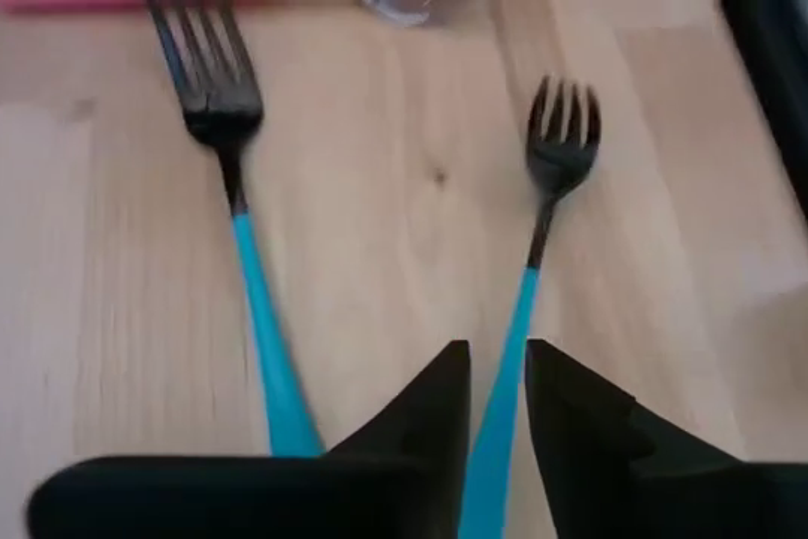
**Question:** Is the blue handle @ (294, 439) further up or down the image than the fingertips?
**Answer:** Down

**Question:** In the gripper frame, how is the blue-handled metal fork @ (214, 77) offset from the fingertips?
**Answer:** 0.090 m to the left / 0.063 m up / 0.079 m forward

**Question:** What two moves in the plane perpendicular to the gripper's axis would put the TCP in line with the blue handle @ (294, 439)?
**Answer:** 0.053 m to the left / 0.032 m down

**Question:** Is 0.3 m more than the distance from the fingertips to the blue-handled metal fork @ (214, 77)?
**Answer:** Yes

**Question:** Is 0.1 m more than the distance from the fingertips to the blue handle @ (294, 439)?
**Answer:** Yes

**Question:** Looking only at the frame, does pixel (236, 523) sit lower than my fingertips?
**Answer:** Yes

